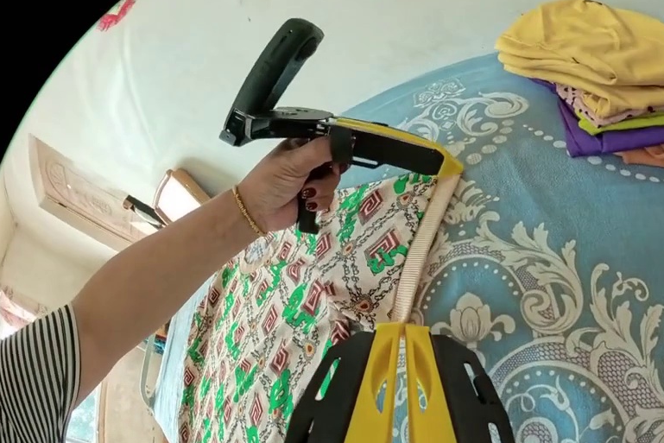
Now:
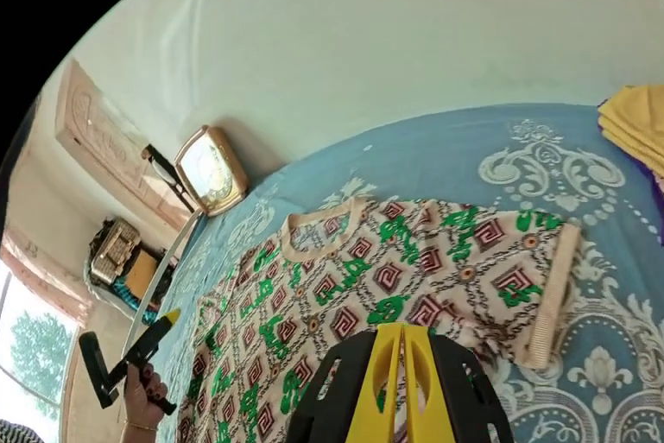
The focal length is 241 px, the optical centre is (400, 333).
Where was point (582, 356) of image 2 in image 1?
[447, 308]
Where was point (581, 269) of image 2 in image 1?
[454, 213]
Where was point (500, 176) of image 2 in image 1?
hidden
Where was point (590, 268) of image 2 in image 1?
[465, 209]
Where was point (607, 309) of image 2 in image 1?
[479, 248]
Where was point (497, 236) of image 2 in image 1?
[377, 204]
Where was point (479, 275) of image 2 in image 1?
[357, 247]
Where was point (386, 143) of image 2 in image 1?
hidden
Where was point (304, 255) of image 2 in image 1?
[251, 266]
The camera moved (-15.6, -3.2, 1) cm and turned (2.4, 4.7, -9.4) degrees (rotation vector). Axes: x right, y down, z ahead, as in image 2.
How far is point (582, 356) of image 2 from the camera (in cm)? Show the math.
In image 1: (447, 308)
Lens distortion: too large to triangulate
Depth by eye ≈ 20.0 cm
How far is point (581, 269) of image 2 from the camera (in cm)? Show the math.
In image 1: (454, 213)
Lens distortion: too large to triangulate
Depth by eye ≈ 23.1 cm
